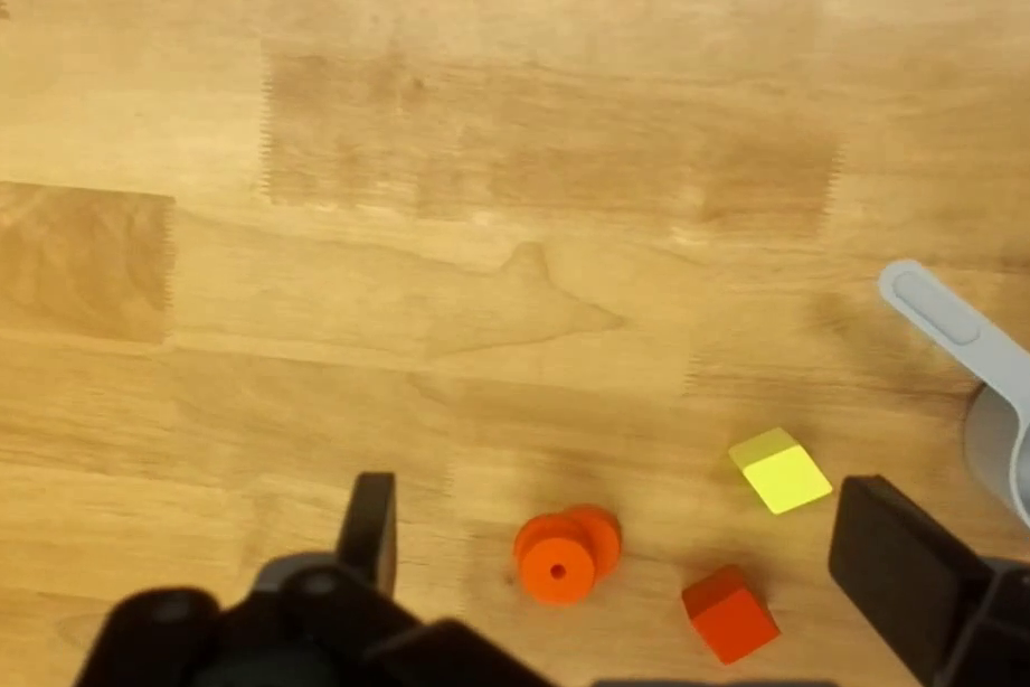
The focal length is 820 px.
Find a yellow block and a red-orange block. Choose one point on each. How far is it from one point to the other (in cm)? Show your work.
Yellow block: pixel (786, 479), depth: about 38.0 cm
Red-orange block: pixel (731, 622), depth: about 40.3 cm
Offset across the image: about 7.5 cm
Depth offset = 40.3 - 38.0 = 2.3 cm
Distance = sqrt(offset across the image^2 + depth offset^2) = sqrt(7.5^2 + 2.3^2) = 7.8 cm
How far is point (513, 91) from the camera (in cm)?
38.4
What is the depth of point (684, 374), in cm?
40.7
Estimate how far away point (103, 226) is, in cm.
41.8
